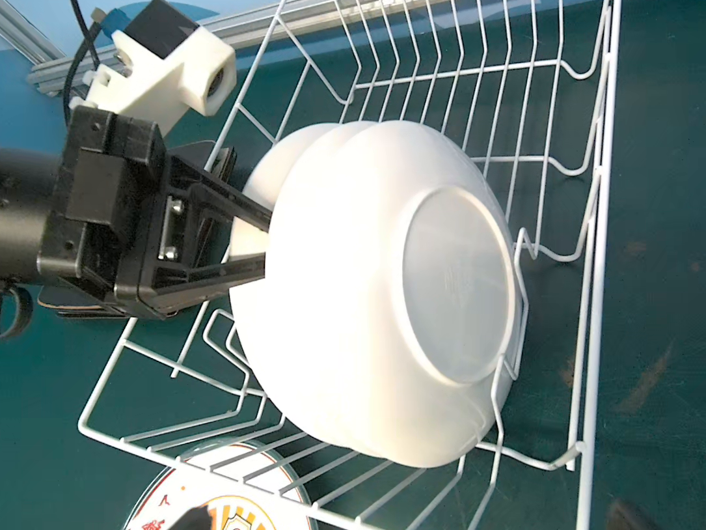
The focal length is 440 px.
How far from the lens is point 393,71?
51.7 centimetres

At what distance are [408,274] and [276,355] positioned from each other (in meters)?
0.077

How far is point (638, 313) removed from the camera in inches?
11.65

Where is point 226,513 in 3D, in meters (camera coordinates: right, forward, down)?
(-0.100, 0.365, 0.189)

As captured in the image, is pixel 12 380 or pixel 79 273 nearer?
pixel 79 273

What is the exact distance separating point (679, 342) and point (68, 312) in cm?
63.2

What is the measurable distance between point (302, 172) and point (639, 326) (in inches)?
9.98

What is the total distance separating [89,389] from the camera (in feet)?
1.713

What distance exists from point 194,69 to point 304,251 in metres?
0.104

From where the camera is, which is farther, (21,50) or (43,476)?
(21,50)

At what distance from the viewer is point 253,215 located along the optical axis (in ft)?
0.767

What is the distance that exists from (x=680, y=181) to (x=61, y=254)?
0.403 meters

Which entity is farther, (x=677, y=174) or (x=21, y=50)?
(x=21, y=50)

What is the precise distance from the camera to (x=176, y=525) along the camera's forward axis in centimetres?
9.3

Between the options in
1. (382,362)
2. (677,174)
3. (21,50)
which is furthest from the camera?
(21,50)

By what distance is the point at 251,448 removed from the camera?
370mm

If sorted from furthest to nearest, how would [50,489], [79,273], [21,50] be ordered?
[21,50] > [50,489] > [79,273]

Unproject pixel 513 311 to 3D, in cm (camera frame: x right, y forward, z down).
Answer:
(11.0, 28.4, 2.9)

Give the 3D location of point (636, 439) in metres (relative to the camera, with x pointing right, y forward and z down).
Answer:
(0.187, 0.264, 0.107)

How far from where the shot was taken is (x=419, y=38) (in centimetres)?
52.3

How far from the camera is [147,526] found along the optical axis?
15.16 inches

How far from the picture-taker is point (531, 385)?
308 millimetres
